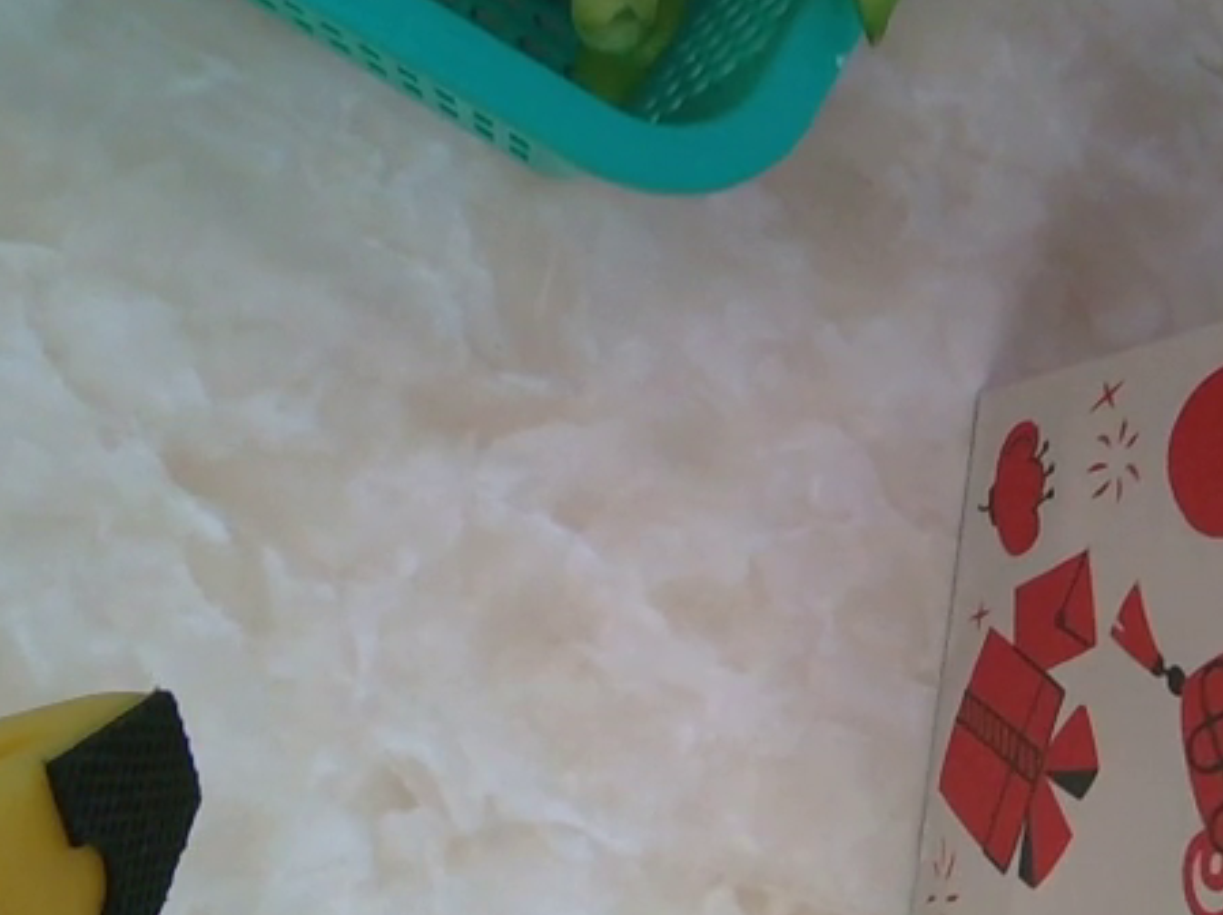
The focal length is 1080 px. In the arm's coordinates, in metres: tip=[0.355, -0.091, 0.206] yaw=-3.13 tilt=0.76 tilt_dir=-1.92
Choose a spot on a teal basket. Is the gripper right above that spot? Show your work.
Teal basket: at (409, 31)
Where the gripper would land: (475, 671)
Error right in the picture: about -0.031 m
Error up in the picture: about 0.115 m
Picture right, in the arm's axes = (cos(yaw), sin(yaw)) = (cos(-3.13), sin(-3.13)) = (-1.000, -0.012)
Picture up, in the arm's axes = (-sin(yaw), cos(yaw)) = (0.012, -1.000)
Move = error right * picture right + error up * picture up = -0.031 * (-1.000, -0.012) + 0.115 * (0.012, -1.000) = (0.032, -0.115) m
Target = tip + move = (0.355, -0.091) + (0.032, -0.115) = (0.387, -0.206) m
Length of the move = sqrt(0.032^2 + (-0.115)^2) = 0.119 m
Lined up (within 0.02 m)? 0.119 >= 0.02, so no
